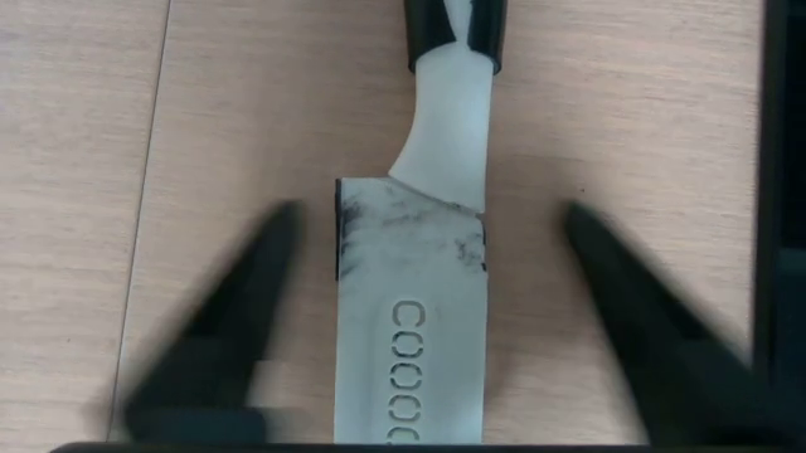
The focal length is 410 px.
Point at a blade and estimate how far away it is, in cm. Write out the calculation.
Location: (409, 290)
Edge pixels: (338, 311), (486, 312)
Size in the image = sqrt((486 - 338)^2 + (312 - 311)^2) = 148 px
Physical size: about 4.4 cm
Distance from the camera = focal length * physical size / size in the image = 410 * 4.4 / 148 = 12.2 cm
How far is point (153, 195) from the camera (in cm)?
13.7
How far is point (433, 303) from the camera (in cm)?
11.9
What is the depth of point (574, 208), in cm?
13.1
